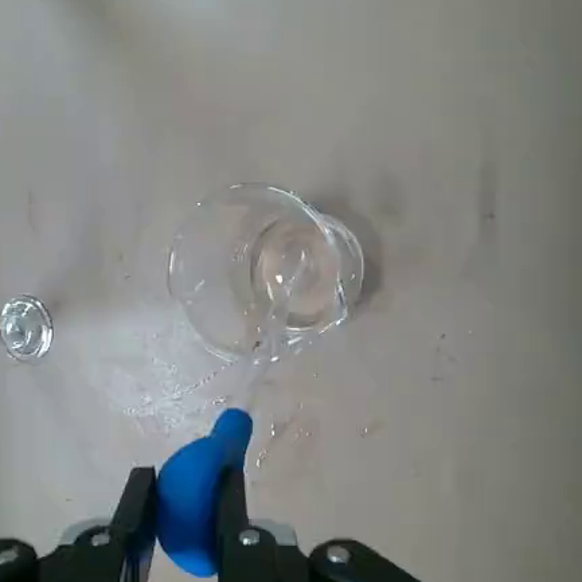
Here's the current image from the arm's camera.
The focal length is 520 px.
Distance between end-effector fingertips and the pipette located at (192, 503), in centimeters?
1.7 cm

